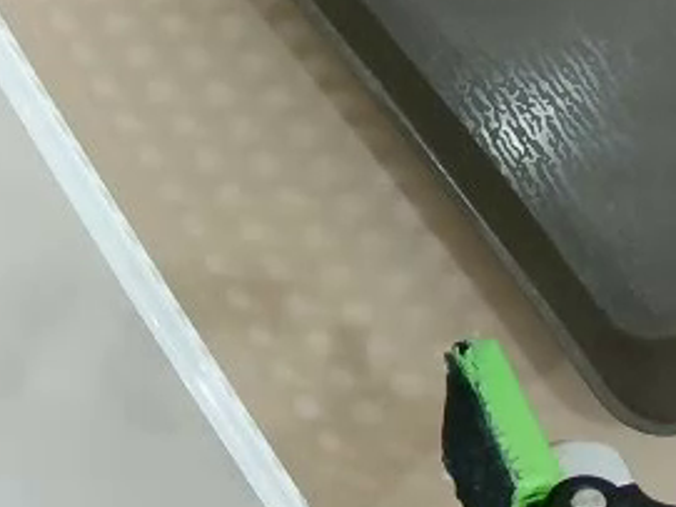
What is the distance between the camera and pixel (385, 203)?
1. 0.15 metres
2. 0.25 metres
2. 0.25 metres
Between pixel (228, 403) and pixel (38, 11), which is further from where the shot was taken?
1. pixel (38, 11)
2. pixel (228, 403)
1. pixel (38, 11)
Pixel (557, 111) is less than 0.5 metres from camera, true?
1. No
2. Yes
2. Yes
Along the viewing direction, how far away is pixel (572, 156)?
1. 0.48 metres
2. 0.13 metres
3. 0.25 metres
3. 0.25 metres
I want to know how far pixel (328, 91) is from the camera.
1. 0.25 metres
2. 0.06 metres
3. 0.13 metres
1. 0.25 metres
